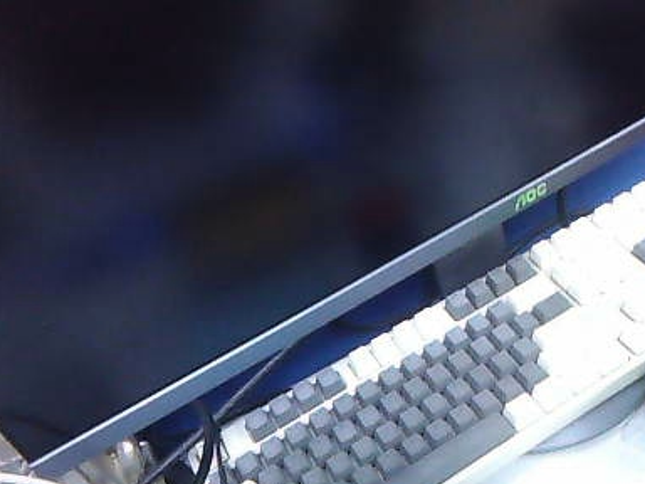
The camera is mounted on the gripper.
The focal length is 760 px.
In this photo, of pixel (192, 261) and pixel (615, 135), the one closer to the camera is pixel (192, 261).
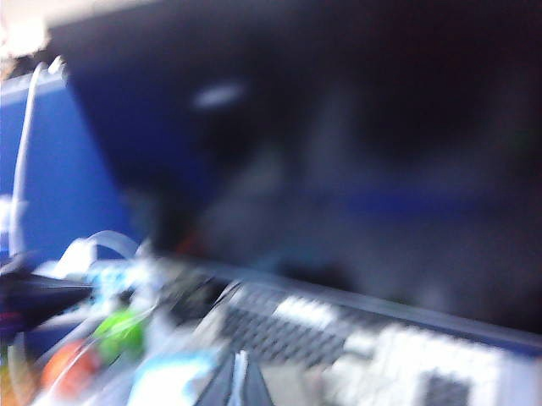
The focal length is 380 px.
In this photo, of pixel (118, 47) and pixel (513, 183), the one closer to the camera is pixel (513, 183).
